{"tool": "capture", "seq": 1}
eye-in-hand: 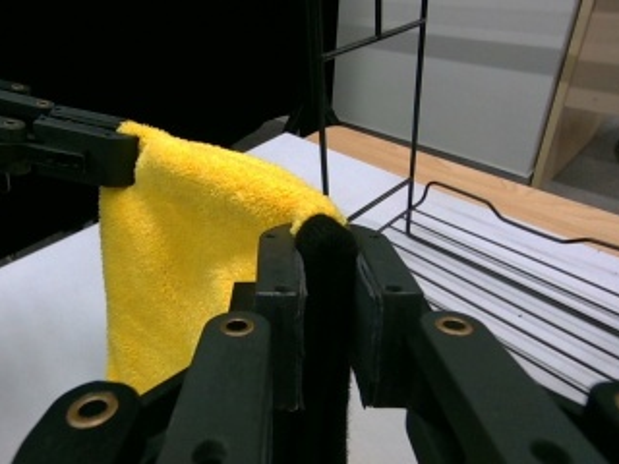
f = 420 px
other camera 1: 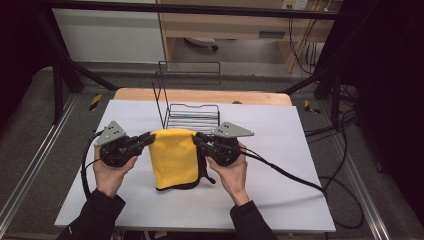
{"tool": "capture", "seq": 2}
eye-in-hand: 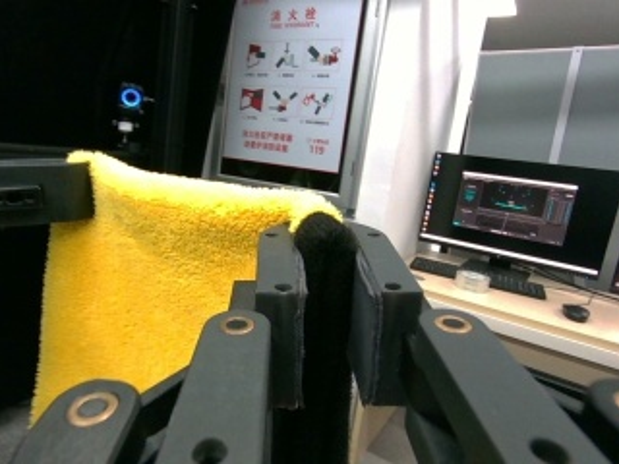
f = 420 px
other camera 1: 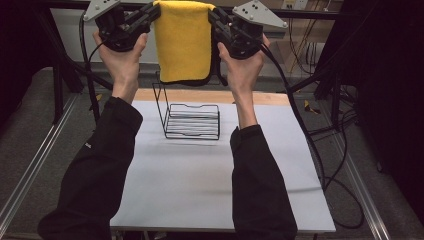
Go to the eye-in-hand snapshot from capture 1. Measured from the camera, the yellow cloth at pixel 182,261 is 166 mm away.
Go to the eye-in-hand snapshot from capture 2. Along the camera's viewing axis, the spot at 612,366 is 1073 mm out.
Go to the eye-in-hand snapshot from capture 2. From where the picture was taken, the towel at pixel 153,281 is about 158 mm away.
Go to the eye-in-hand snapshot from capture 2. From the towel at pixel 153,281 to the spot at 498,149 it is 1835 mm.
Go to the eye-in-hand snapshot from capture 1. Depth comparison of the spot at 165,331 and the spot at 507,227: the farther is the spot at 507,227.
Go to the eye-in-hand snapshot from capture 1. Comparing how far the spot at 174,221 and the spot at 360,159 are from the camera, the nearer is the spot at 174,221.
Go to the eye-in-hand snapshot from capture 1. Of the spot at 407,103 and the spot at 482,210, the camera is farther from the spot at 407,103.
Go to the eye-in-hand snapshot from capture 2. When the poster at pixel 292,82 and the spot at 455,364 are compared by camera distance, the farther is the poster at pixel 292,82.
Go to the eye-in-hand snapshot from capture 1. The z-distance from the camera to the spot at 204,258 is 157 mm.
